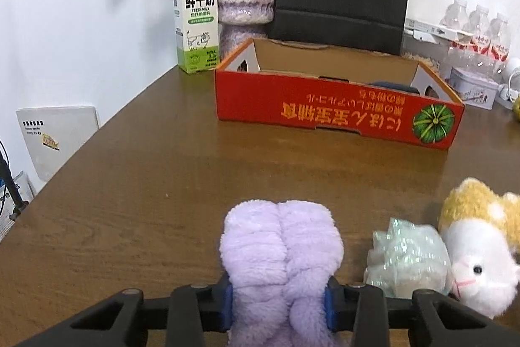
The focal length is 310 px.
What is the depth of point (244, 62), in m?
0.48
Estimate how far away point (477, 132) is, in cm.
45.7
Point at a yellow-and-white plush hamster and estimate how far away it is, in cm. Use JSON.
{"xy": [487, 251], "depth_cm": 18.6}
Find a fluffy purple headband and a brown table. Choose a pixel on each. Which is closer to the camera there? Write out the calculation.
Fluffy purple headband: pixel (281, 251), depth ~ 13.0 cm
Brown table: pixel (154, 175), depth ~ 31.1 cm
Depths: 13.0 < 31.1
Closer: fluffy purple headband
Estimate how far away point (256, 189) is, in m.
0.30
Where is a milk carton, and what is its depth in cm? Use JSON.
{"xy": [196, 19], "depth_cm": 51.7}
